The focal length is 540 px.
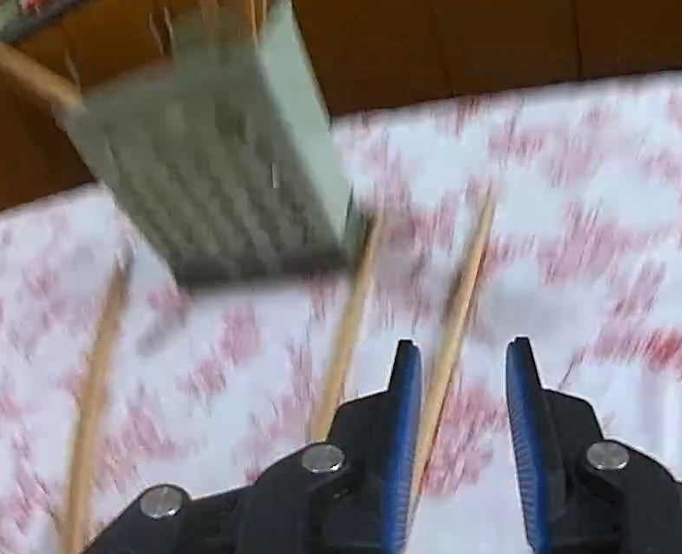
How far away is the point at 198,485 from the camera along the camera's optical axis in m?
0.242

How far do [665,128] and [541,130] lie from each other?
0.290 ft

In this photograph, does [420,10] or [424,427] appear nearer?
[424,427]

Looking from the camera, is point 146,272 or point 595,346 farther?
point 146,272

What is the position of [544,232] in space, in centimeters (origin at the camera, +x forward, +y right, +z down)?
(27.8, 11.1, -2.4)

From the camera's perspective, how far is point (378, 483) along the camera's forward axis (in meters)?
0.078

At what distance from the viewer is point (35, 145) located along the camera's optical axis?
5.858 feet

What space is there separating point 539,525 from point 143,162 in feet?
0.851

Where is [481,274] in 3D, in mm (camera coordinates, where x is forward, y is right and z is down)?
(274, 73, -1)

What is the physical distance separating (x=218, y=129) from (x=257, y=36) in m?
0.052

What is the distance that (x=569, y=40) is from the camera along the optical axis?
1.264m

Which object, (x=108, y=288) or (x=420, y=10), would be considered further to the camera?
(x=420, y=10)

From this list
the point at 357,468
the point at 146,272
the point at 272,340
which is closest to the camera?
the point at 357,468

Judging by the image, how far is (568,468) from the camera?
7.3cm

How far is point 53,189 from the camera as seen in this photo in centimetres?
188.6

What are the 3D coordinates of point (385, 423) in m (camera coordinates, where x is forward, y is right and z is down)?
(0.092, 0.007, 0.026)

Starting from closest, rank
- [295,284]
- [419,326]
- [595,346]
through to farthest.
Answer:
[595,346], [419,326], [295,284]

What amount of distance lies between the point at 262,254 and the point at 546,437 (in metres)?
0.244

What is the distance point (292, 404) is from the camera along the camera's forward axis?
257mm

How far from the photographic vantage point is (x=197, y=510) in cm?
7.4

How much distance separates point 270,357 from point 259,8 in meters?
0.172

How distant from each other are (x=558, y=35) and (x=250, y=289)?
1.310 metres

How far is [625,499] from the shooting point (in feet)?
0.202
